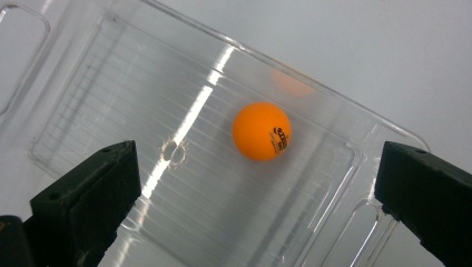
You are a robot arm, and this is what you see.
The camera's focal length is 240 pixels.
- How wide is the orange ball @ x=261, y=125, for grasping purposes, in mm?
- 39 mm
